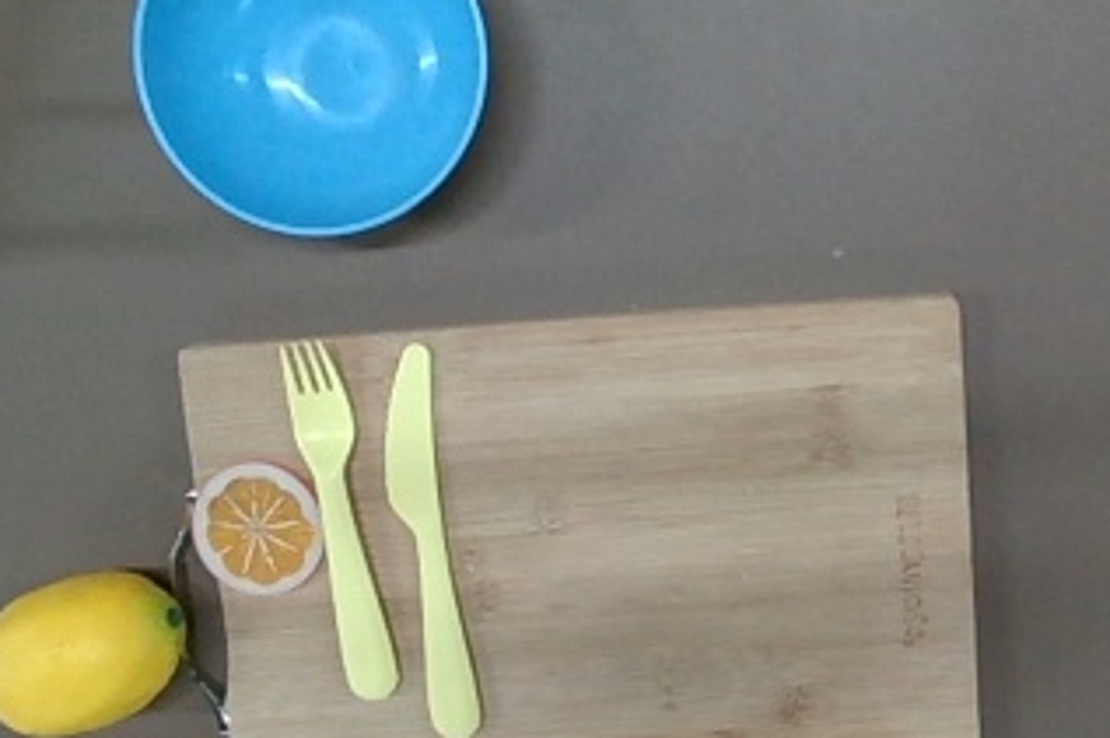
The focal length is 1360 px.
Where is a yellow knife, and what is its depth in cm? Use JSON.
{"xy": [411, 456], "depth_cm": 57.3}
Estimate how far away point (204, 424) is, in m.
0.576
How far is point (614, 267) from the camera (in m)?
0.578
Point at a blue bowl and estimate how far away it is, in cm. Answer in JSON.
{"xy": [309, 33], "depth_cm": 55.3}
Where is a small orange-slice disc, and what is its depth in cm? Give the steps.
Position in the image: (257, 522)
Opposite edges: (257, 463), (257, 592)
Apparent span = 592 - 463 = 129 px
Actual span ≈ 5.6 cm
Distance = focal length * actual span / apparent span = 1360 * 5.6 / 129 = 59.0 cm
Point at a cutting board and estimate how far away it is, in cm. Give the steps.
Position in the image: (709, 505)
Opposite edges: (222, 607), (966, 561)
Apparent span = sqrt((966 - 222)^2 + (607 - 561)^2) = 745 px
Actual span ≈ 32.2 cm
Distance = focal length * actual span / apparent span = 1360 * 32.2 / 745 = 58.8 cm
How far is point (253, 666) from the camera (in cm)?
59.0
